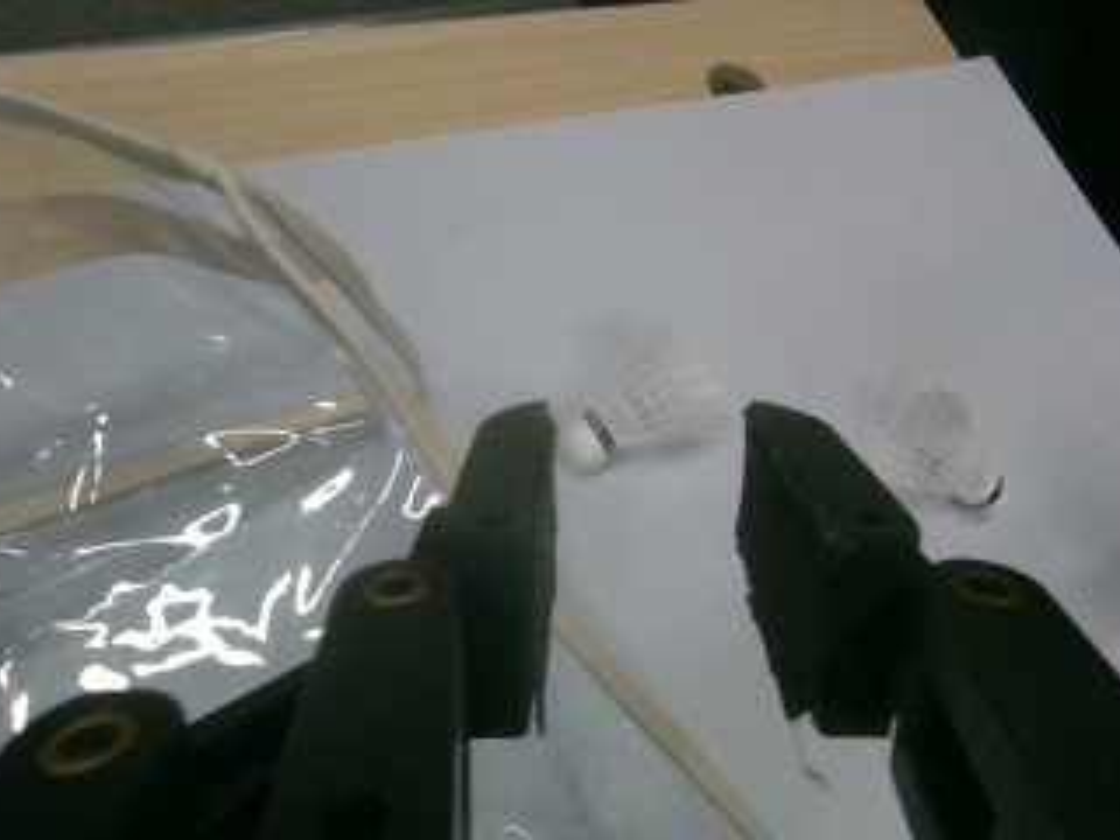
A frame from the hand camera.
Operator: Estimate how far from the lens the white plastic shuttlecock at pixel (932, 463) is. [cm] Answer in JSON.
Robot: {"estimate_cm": 45.1}
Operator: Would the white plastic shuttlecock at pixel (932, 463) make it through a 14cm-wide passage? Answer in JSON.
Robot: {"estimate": true}
